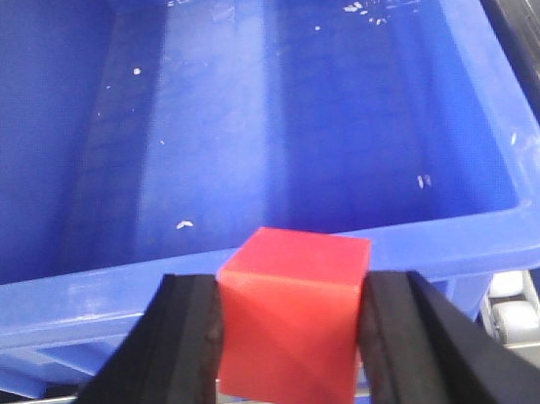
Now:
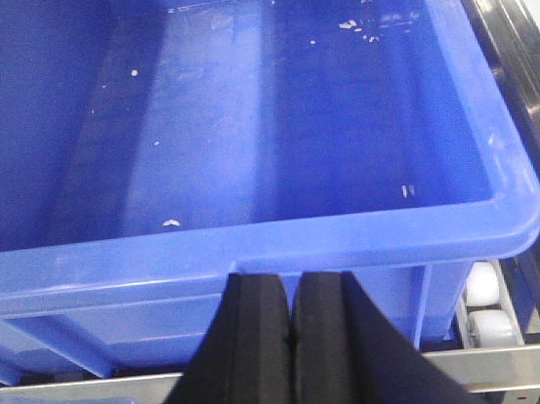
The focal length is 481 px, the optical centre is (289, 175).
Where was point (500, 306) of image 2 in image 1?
[524, 297]
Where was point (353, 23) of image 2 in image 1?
[358, 6]
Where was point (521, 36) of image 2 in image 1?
[535, 9]
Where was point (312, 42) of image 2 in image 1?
[317, 28]
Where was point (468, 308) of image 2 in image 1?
[491, 300]
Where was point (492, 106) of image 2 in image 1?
[513, 104]
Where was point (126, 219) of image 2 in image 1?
[140, 223]
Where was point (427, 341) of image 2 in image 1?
hidden
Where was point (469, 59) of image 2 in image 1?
[485, 51]
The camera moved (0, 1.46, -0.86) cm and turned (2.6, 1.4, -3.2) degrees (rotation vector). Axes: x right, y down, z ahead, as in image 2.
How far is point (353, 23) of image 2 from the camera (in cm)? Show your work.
Match in image 1: (358, 6)
Lens distortion: small
Corrected for the turn = (358, 6) rotated by (-2.6, -1.4, 3.2) degrees = (354, 34)
Shift in y = 34 - 23 = 11 px
Pixels from centre = 34 - 175 = -141 px
Depth = (focal length · move down - pixels from centre · move ahead) / shift = (481 · 1.46 - (-141) · (-0.86)) / 11 = (702.26 - 121.26) / 11 = 581 / 11 = 52.8 cm
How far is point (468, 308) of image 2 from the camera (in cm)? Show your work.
Match in image 1: (491, 300)
Lens distortion: small
Corrected for the turn = (491, 300) rotated by (-2.6, -1.4, 3.2) degrees = (472, 333)
Shift in y = 333 - 308 = 25 px
Pixels from centre = 333 - 175 = 158 px
Depth = (focal length · move down - pixels from centre · move ahead) / shift = (481 · 1.46 - 158 · (-0.86)) / 25 = (702.26 - (-135.88)) / 25 = 838.14 / 25 = 33.5 cm
